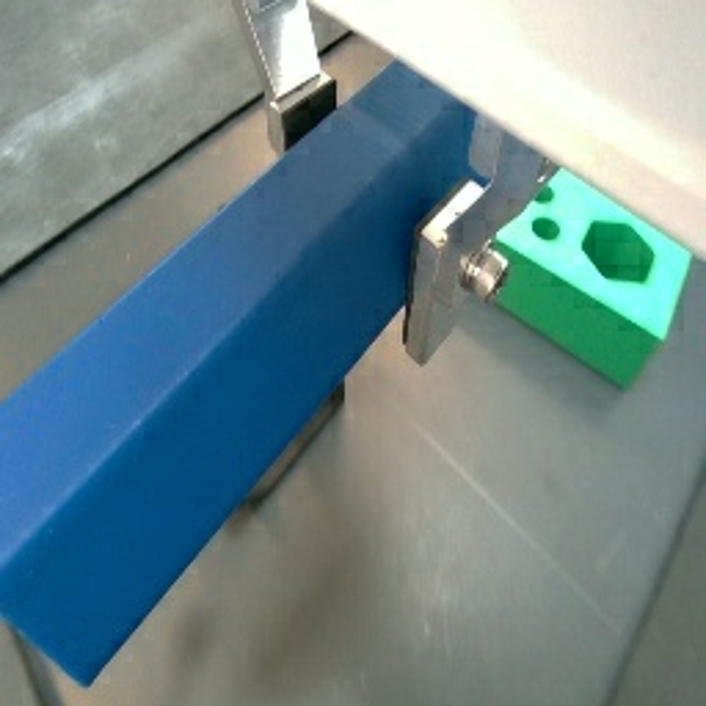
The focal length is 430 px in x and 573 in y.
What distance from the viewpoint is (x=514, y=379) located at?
0.328 m

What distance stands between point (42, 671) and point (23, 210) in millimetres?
300

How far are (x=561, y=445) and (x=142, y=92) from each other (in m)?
0.460

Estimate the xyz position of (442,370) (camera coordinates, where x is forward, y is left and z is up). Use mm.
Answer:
(333, -75, -11)

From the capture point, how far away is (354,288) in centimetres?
11.5

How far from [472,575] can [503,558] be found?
2.2 centimetres

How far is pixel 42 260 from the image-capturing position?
39.9 centimetres

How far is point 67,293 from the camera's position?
1.247 ft

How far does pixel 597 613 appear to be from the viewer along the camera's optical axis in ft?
0.837

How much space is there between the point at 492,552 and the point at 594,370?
0.466ft

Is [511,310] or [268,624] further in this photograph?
[511,310]

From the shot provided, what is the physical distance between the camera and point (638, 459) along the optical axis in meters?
0.297

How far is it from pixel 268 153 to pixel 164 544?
415mm

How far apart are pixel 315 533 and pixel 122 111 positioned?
370 mm

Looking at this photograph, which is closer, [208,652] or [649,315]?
[208,652]

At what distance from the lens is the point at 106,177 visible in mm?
422

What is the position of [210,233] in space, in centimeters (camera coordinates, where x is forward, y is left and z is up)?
(10.4, 3.2, 2.2)

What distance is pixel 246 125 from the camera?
483 mm

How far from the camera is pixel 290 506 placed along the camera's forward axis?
0.952 feet

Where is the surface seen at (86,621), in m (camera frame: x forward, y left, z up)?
(0.087, 0.053, -0.041)

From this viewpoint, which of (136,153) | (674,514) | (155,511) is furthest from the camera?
(136,153)

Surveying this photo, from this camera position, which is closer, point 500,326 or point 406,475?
point 406,475

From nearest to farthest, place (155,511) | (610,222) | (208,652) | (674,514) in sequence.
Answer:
(155,511)
(208,652)
(674,514)
(610,222)
